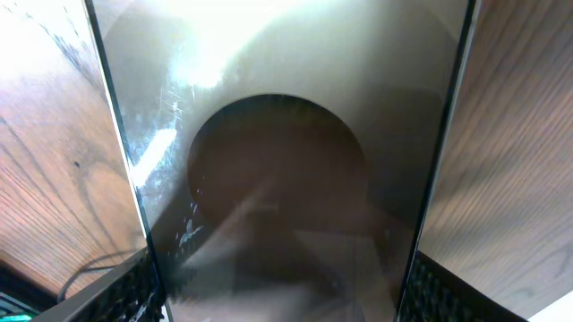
From the camera, how far is the spot at pixel (172, 245)?
=> 85 millimetres.
Distance of the spot at pixel (30, 180) from the lens?
=> 216 millimetres.
Is it the spot at pixel (190, 282) or the spot at pixel (398, 81) that's farther from the camera?
=> The spot at pixel (190, 282).
In this image, which is closer: the spot at pixel (295, 201) or the spot at pixel (438, 172)?
=> The spot at pixel (295, 201).
The phone at pixel (277, 179) — depth?
=> 78 millimetres.
